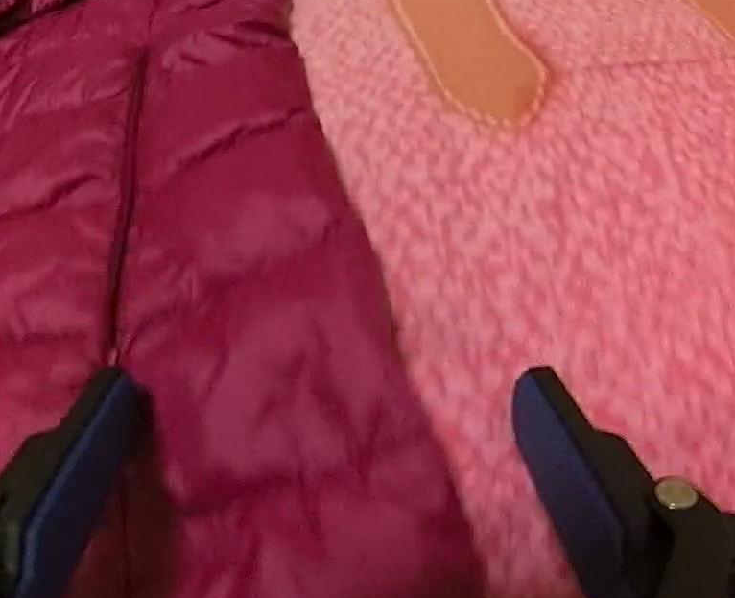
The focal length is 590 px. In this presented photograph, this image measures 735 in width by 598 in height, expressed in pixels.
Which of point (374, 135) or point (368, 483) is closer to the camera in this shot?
point (368, 483)

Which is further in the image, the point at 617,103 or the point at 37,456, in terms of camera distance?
the point at 617,103

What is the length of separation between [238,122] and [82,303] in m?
0.065

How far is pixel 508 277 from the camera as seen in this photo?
132 millimetres

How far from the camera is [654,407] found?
11.2 centimetres

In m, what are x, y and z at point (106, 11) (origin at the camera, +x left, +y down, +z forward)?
(0.108, -0.118, 0.206)

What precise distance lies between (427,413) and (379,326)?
0.020 meters

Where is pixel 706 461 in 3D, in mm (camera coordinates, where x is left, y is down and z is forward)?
(-70, 35, 104)

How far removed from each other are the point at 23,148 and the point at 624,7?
215 mm

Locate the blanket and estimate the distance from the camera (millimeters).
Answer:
(721, 286), 122 millimeters

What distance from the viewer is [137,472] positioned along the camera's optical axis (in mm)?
108

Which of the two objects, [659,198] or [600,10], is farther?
[600,10]

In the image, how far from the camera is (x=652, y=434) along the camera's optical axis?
10.9cm

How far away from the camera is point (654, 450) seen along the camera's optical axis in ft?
0.352

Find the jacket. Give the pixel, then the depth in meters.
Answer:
[30,179], 0.152 meters

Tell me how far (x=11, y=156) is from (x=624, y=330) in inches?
7.11

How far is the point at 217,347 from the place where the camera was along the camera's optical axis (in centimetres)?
11.6

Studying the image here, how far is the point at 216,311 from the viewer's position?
0.122 meters

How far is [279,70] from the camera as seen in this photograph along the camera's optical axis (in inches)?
6.59
